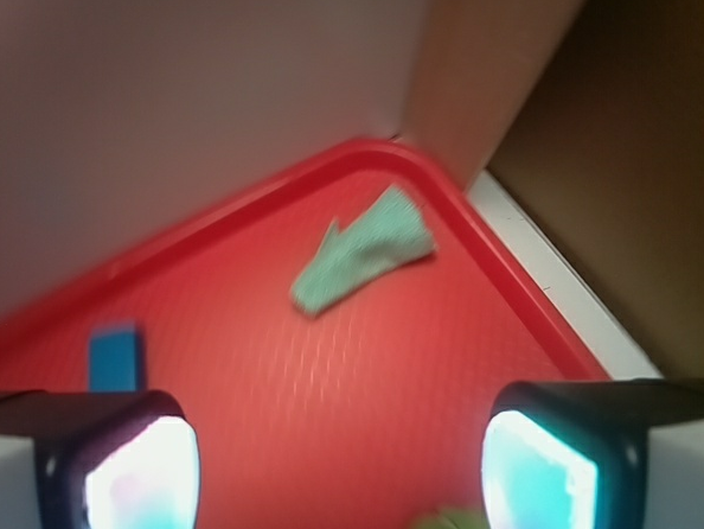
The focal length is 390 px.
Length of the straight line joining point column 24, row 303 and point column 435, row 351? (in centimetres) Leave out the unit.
26.1
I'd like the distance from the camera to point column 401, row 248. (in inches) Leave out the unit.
9.8
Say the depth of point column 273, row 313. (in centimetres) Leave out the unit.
24.1
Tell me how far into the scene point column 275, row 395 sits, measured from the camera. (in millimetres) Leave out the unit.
222
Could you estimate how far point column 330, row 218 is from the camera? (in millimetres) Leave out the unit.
268
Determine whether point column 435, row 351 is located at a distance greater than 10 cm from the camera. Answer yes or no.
Yes.
